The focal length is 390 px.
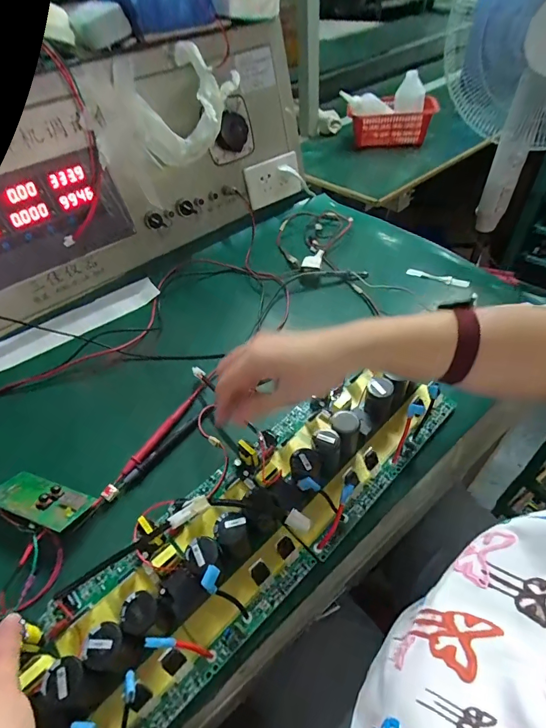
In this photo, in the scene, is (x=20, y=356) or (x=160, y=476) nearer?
(x=160, y=476)

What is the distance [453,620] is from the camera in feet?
0.794

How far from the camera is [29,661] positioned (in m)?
0.315

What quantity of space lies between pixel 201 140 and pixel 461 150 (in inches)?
26.21

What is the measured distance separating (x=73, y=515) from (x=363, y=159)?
0.977m

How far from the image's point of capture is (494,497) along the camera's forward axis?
1167 millimetres

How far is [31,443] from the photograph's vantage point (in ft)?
1.641

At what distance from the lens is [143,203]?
2.105 feet

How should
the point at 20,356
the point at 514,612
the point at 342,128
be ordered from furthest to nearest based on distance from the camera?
the point at 342,128, the point at 20,356, the point at 514,612

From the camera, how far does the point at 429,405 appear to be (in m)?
0.454

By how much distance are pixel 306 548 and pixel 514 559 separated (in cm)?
17.9

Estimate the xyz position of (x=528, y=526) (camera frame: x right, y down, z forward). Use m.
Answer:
(0.174, 0.111, 0.266)

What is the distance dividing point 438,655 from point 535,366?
0.255 metres

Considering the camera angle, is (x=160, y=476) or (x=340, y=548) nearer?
(x=340, y=548)

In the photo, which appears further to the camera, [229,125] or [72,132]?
[229,125]

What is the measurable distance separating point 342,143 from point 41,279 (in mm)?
810

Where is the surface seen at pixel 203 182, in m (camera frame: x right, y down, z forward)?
(-0.118, -0.308, 0.665)

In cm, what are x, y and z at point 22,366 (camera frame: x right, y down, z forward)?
(-35.1, 0.4, 54.8)

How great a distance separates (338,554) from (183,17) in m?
0.708

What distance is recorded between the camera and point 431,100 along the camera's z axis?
837 mm

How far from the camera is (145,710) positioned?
30.2cm

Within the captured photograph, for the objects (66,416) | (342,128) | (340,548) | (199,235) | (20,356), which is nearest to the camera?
(340,548)

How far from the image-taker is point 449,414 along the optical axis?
45.6 centimetres
